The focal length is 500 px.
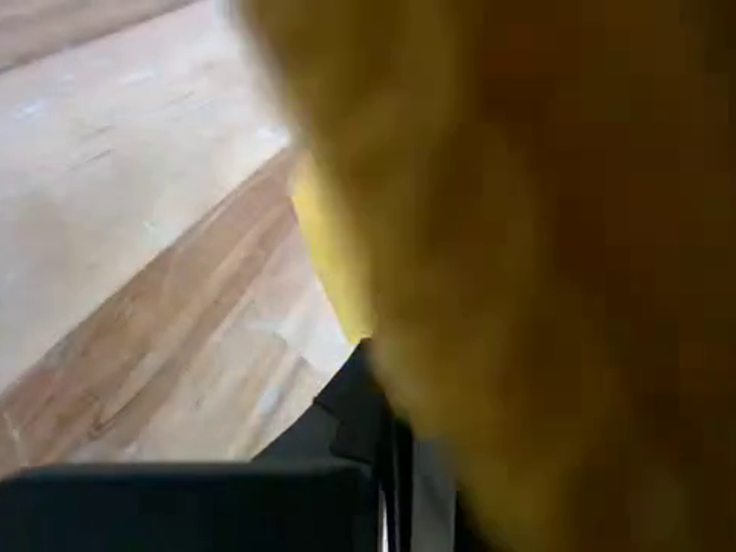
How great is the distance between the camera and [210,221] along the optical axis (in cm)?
19.4

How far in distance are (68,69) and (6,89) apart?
23 millimetres

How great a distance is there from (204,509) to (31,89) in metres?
0.177

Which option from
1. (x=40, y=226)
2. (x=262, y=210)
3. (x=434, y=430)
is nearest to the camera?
(x=434, y=430)

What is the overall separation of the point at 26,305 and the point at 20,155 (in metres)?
0.047

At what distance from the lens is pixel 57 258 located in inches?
5.96

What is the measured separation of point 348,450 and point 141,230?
0.457 ft

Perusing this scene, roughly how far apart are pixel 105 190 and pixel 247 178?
0.061 m

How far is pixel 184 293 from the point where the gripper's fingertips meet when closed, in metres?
0.105

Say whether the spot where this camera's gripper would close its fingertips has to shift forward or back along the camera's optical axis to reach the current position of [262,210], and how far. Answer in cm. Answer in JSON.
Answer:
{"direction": "forward", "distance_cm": 10.5}

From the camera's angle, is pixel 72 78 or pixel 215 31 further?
pixel 215 31

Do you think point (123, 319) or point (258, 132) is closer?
point (123, 319)

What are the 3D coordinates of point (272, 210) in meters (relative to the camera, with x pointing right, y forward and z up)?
(-0.042, 0.217, 0.028)

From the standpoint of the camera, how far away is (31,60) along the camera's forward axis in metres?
0.164

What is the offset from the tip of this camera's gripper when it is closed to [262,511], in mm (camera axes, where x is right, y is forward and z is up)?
(-17, -74, 3)

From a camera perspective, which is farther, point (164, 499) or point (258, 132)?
point (258, 132)

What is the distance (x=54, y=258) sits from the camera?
0.495ft

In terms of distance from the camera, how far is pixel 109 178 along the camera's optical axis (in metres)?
0.169

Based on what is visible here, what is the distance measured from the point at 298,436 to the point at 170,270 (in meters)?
0.130

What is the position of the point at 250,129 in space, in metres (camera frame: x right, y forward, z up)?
(-0.053, 0.225, 0.066)

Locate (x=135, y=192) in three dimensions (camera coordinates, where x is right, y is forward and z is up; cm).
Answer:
(-8.2, 17.4, 3.0)

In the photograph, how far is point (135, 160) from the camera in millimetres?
178

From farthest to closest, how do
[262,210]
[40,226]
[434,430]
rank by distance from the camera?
[262,210]
[40,226]
[434,430]

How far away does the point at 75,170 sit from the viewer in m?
0.161

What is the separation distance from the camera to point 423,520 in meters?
0.073

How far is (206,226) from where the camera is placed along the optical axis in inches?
7.55
